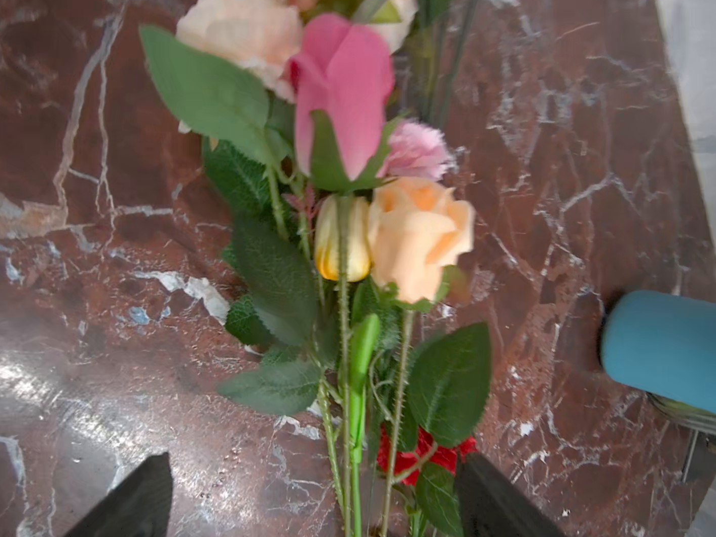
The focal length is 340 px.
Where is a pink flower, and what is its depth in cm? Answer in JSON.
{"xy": [341, 70], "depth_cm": 12.5}
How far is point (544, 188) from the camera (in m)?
0.30
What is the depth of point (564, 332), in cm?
34.6
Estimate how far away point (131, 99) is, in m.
0.17
